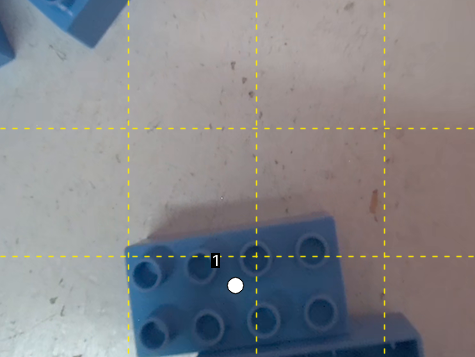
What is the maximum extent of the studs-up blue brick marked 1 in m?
0.063
